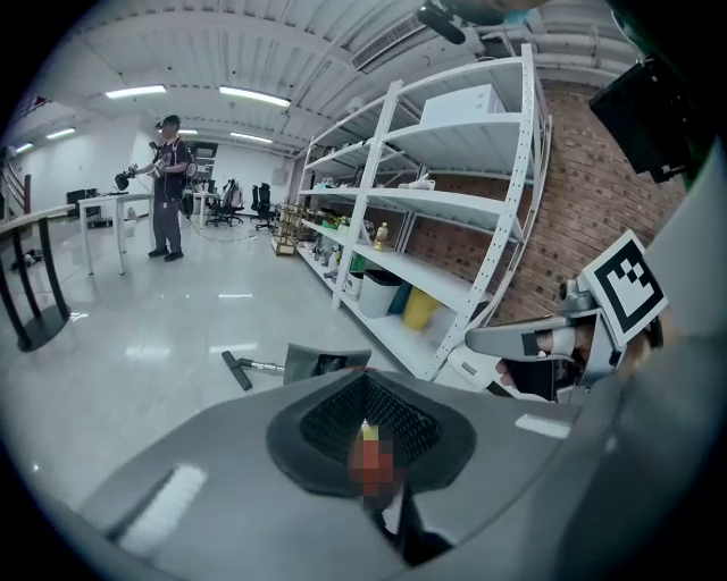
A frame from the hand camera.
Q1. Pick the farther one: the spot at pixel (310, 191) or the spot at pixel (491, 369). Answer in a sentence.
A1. Of the two, the spot at pixel (310, 191) and the spot at pixel (491, 369), the farther is the spot at pixel (310, 191).

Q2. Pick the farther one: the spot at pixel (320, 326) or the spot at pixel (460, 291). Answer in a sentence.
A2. Of the two, the spot at pixel (320, 326) and the spot at pixel (460, 291), the farther is the spot at pixel (320, 326).

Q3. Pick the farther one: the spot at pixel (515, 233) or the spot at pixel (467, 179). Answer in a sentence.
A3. Of the two, the spot at pixel (515, 233) and the spot at pixel (467, 179), the farther is the spot at pixel (467, 179).

